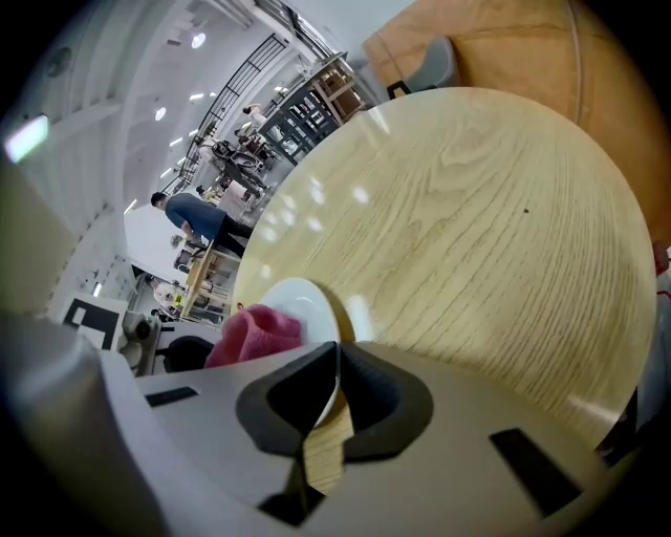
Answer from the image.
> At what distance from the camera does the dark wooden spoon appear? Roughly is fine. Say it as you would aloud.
not in frame
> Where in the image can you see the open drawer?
no open drawer visible
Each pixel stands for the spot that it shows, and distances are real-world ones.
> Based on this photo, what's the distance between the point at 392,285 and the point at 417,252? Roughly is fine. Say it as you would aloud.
three centimetres
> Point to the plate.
310,306
